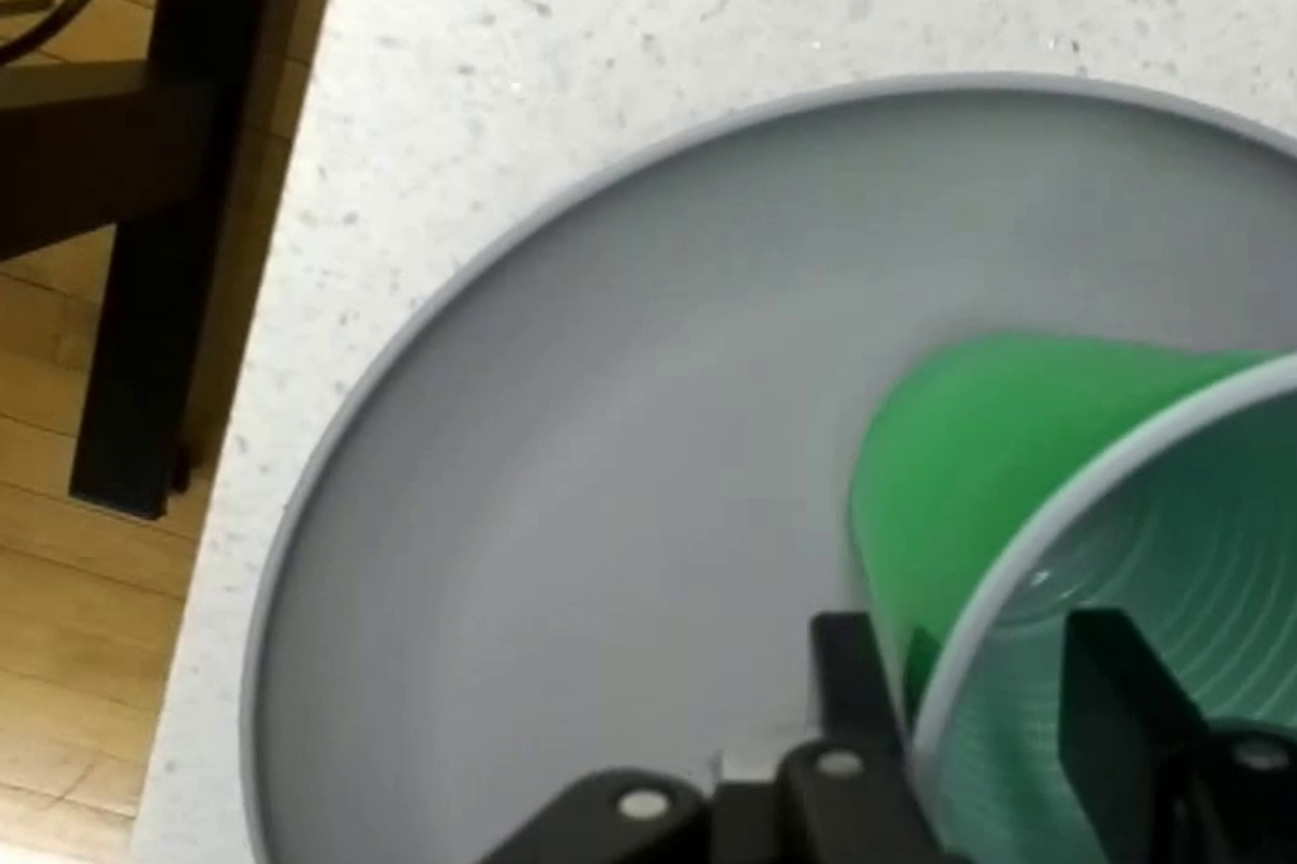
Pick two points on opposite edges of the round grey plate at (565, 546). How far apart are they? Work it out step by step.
Physical size ≈ 20.5 cm
Edges: (250, 708), (1277, 138)
Apparent size = √((1277 − 250)² + (708 − 138)²) = 1175 px
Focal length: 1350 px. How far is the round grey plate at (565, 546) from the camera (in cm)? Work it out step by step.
Depth = focal length × physical size / apparent size = 1350 × 20.5 / 1175 = 23.6 cm
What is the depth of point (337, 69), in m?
0.225
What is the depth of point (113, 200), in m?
0.800
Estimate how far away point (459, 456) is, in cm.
24.2
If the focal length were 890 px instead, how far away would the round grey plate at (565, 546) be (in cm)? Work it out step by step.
Depth = focal length × physical size / apparent size = 890 × 20.5 / 1175 = 15.5 cm
